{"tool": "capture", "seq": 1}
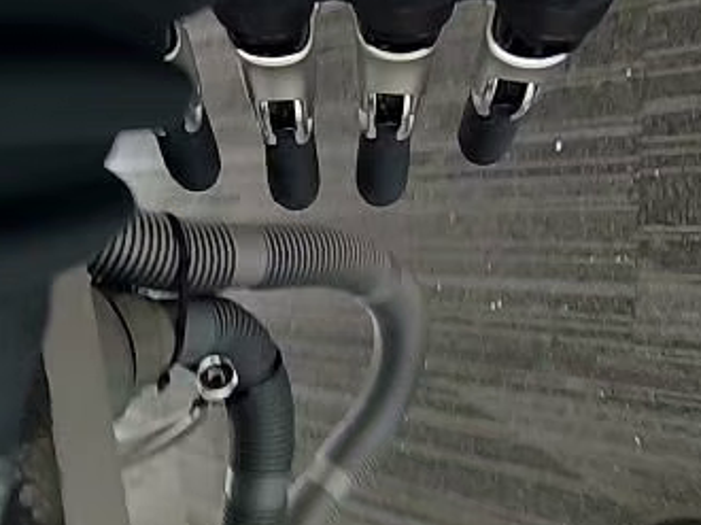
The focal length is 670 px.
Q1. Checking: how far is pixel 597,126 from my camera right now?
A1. 620 mm

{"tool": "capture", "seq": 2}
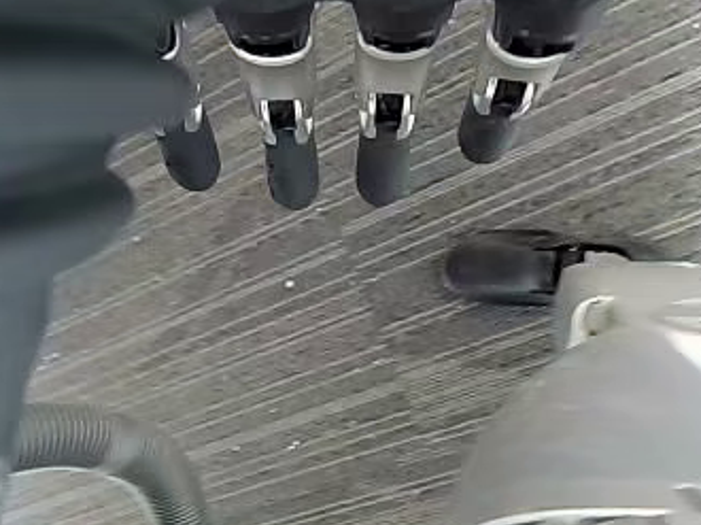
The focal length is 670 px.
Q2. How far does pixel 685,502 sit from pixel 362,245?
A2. 519 mm

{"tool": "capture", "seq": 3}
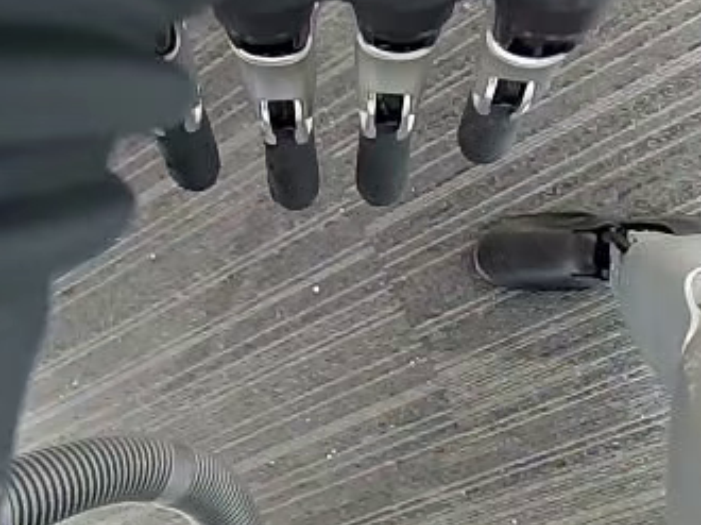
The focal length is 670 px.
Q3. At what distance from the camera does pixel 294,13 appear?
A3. 128 mm

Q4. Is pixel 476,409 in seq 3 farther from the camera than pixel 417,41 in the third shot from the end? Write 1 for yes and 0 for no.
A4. 1

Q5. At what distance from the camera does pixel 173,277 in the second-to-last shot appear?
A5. 719 mm

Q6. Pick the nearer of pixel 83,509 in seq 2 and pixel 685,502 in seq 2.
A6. pixel 685,502 in seq 2

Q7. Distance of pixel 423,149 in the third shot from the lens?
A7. 621 mm

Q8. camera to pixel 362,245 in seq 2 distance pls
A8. 657 mm

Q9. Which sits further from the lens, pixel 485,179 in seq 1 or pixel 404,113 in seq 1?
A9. pixel 485,179 in seq 1

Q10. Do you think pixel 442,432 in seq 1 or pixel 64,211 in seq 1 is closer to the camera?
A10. pixel 64,211 in seq 1

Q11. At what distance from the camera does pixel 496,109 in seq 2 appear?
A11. 193 mm

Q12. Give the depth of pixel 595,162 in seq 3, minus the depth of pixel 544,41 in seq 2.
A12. 449 mm

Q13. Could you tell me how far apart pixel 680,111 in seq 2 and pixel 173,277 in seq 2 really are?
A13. 507 mm

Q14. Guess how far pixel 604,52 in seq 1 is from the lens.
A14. 604 mm

